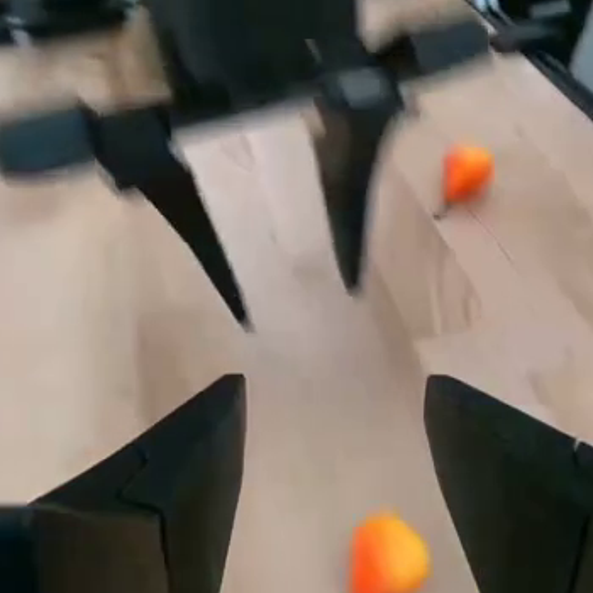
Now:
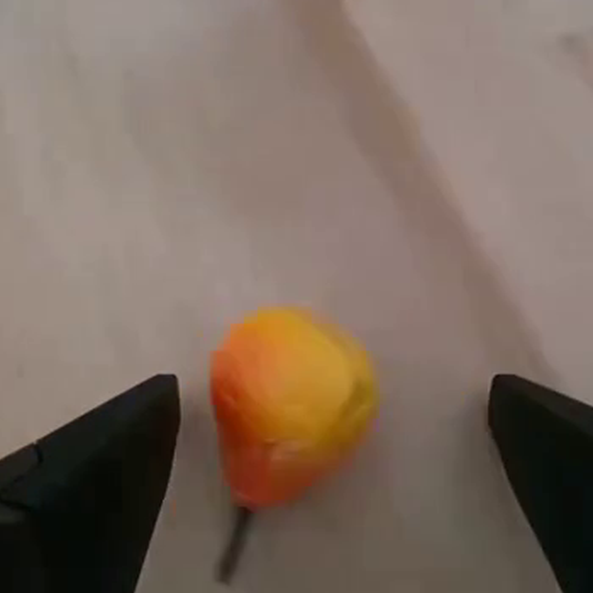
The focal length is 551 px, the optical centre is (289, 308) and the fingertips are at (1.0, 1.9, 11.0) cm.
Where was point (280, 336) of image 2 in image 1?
[391, 532]
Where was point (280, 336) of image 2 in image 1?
[391, 532]
